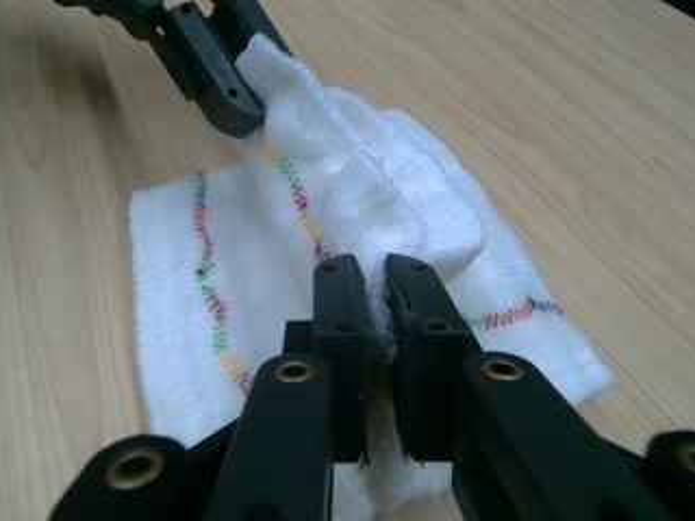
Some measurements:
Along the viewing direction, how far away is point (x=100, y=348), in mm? 158 mm
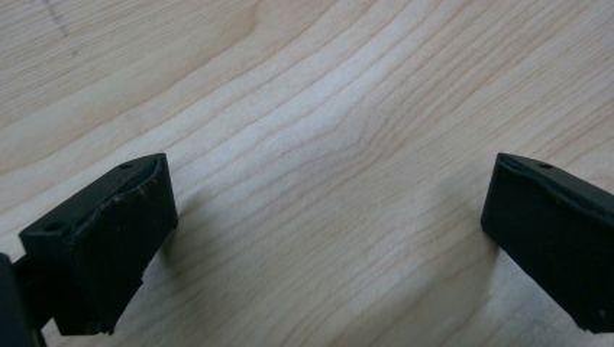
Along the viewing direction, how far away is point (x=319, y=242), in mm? 93 mm
